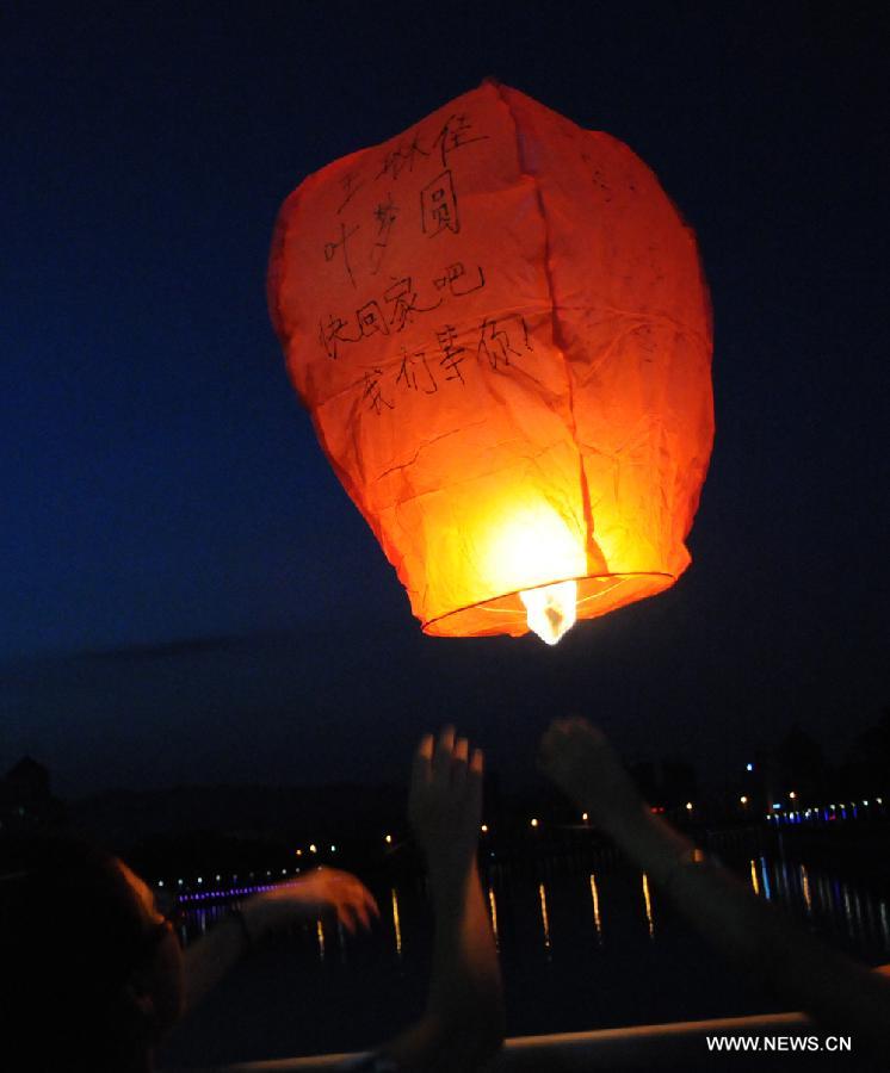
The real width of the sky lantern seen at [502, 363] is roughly 0.7 m.
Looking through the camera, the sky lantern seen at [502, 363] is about 2.6 m away.
